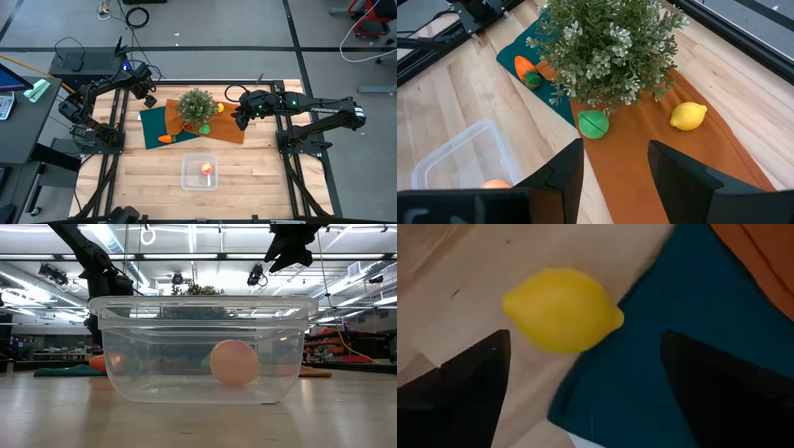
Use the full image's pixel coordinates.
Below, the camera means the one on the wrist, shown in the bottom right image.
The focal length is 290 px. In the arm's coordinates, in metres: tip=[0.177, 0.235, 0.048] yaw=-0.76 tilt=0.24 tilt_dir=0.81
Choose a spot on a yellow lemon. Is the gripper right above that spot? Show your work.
Yellow lemon: at (564, 310)
Where the gripper would land: (581, 325)
Error right in the picture ≈ -0.009 m
Error up in the picture ≈ 0.008 m
Picture right, in the arm's axes = (cos(yaw), sin(yaw)) = (cos(-0.76), sin(-0.76)) = (0.725, -0.689)
Picture up, in the arm's axes = (-sin(yaw), cos(yaw)) = (0.689, 0.725)
Move = error right · picture right + error up · picture up = -0.009 · (0.725, -0.689) + 0.008 · (0.689, 0.725) = (-0.001, 0.012) m
Target = tip + move = (0.177, 0.235) + (-0.001, 0.012) = (0.176, 0.247) m
Distance to move = √((-0.001)² + 0.012²) = 0.012 m
Lined up (within 0.02 m)? 0.012 < 0.02, so yes
